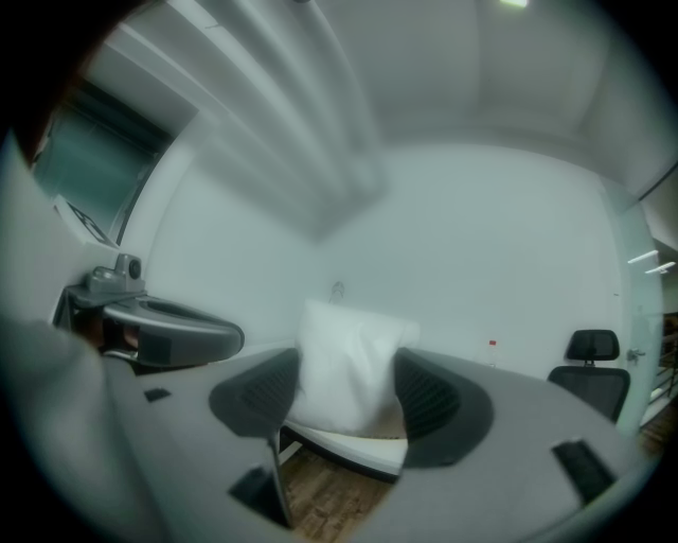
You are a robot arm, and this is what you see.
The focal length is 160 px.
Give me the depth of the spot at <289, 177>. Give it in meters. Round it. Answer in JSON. {"estimate_m": 0.93}
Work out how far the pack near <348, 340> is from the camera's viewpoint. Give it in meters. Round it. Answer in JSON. {"estimate_m": 0.09}
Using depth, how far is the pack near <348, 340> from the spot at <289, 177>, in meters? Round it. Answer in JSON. {"estimate_m": 1.11}
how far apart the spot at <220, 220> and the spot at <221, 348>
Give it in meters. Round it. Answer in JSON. {"estimate_m": 0.73}
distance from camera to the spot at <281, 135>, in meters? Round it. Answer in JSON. {"estimate_m": 0.73}
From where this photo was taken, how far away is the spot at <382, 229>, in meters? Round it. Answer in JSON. {"estimate_m": 1.02}
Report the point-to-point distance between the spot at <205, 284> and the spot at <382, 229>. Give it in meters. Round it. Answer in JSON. {"estimate_m": 1.01}
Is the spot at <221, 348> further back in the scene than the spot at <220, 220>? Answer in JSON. {"estimate": false}
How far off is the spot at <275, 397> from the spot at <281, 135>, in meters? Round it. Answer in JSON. {"estimate_m": 1.11}
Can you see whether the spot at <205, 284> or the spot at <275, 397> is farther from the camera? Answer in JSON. {"estimate": "spot at <205, 284>"}
